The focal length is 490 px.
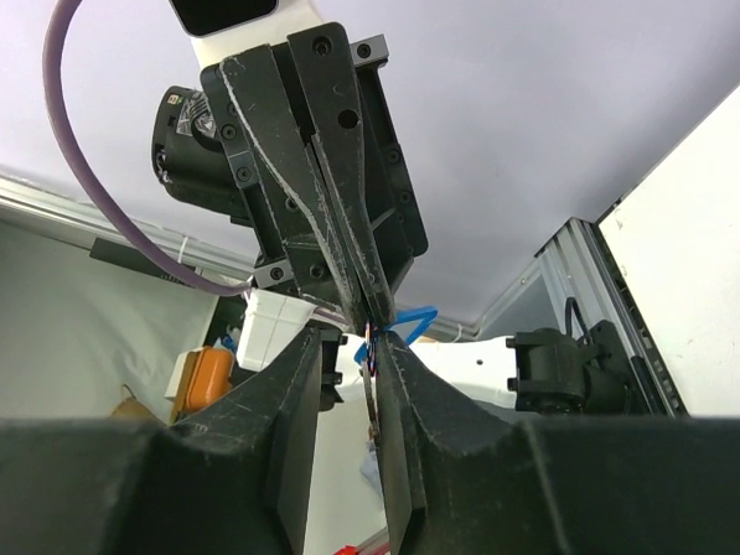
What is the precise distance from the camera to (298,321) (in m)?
0.430

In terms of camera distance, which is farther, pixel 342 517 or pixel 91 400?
pixel 91 400

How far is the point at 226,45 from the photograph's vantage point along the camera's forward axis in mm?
205

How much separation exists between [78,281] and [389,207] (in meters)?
3.141

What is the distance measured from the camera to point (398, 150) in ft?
0.695

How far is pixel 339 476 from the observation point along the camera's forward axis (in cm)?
233.8

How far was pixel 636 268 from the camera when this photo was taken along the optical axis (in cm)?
60.2

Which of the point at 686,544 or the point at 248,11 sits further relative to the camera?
the point at 248,11

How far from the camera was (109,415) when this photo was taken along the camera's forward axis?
240.3 cm

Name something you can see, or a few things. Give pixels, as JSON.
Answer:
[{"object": "thin metal ring", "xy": [367, 375]}]

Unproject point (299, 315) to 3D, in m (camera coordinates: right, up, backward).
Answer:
(-0.061, -0.033, -0.422)

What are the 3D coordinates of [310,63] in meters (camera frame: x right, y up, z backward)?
(-0.023, 0.081, -0.183)

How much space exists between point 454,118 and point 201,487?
2.067ft

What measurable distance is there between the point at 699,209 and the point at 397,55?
381mm

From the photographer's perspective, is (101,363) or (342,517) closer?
(342,517)

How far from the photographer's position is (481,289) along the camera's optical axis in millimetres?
851

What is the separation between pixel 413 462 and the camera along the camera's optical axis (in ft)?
0.217

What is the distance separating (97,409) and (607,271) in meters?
2.521
